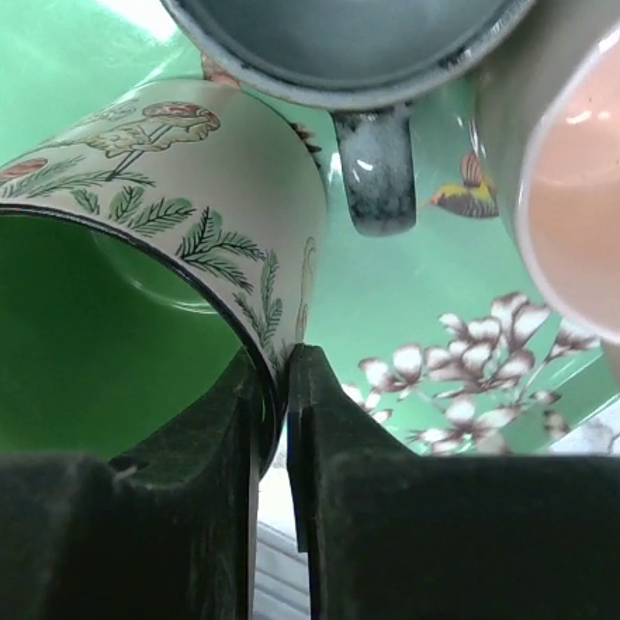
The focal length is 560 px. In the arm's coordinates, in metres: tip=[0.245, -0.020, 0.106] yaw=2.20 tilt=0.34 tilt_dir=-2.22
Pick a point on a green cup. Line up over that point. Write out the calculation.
Green cup: pixel (63, 307)
Going straight down, the gripper lands at: (306, 213)
Offset right in the picture ≈ -0.074 m
Offset up in the picture ≈ -0.007 m
Picture right, in the arm's axes = (cos(yaw), sin(yaw)) = (cos(2.20), sin(2.20)) = (-0.589, 0.808)
Picture up, in the arm's axes = (-sin(yaw), cos(yaw)) = (-0.808, -0.589)
Move = offset right × picture right + offset up × picture up = -0.074 × (-0.589, 0.808) + (-0.007) × (-0.808, -0.589) = (0.049, -0.056) m
Goal = tip + move = (0.245, -0.020) + (0.049, -0.056) = (0.294, -0.076) m
Length of the move = √(0.049² + (-0.056)²) = 0.074 m
Lined up to begin with (within 0.02 m)? 0.074 ≥ 0.02, so no
